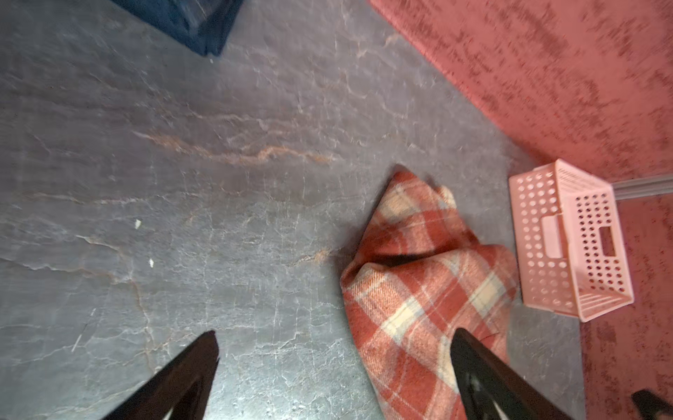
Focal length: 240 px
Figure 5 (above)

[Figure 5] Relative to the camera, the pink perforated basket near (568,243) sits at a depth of 15 inches.
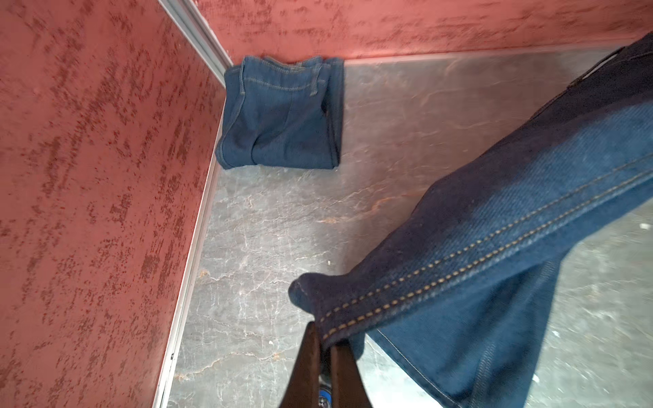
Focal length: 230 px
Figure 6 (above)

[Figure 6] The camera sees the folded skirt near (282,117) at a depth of 16 inches.
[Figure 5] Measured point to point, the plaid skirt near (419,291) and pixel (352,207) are 4 inches apart.
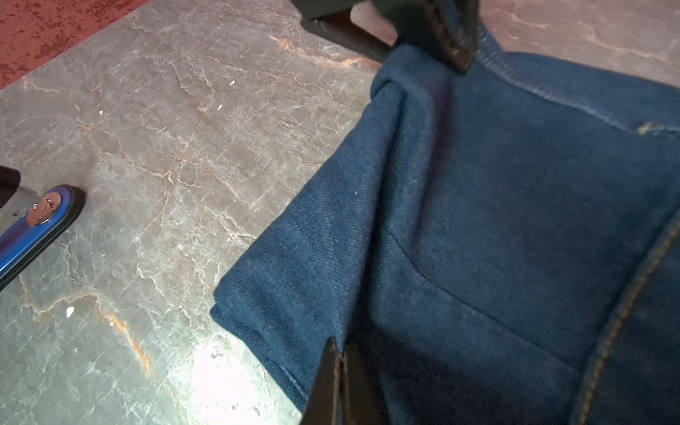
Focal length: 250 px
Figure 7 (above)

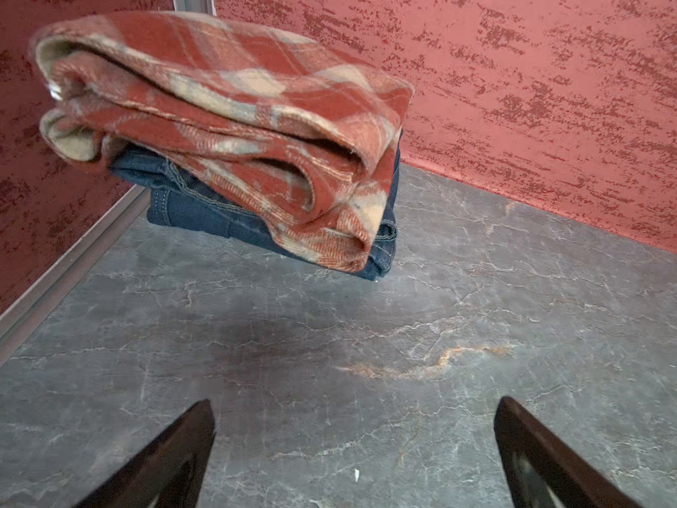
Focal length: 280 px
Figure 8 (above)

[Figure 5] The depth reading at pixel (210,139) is 8 inches.
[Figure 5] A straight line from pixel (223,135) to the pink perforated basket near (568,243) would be 21 inches long.
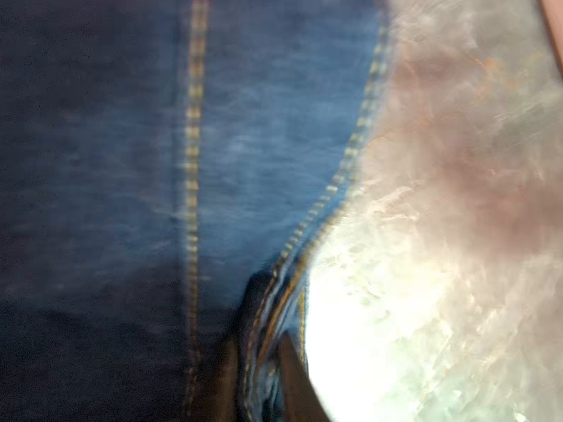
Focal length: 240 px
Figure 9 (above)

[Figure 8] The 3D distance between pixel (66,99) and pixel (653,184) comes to 26 inches.
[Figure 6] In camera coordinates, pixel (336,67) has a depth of 17 inches.
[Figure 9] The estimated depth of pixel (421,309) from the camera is 6 inches.
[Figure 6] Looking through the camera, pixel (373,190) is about 15 inches away.
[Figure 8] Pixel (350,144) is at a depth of 6 inches.
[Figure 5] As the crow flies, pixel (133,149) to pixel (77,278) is 4 inches.
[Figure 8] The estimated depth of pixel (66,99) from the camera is 6 inches.
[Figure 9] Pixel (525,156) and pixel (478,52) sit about 3 inches from each other.
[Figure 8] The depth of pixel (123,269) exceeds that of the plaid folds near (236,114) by 3 inches.
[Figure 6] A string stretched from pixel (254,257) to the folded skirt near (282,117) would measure 9 inches.
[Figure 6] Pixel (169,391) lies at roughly 14 inches from the camera.
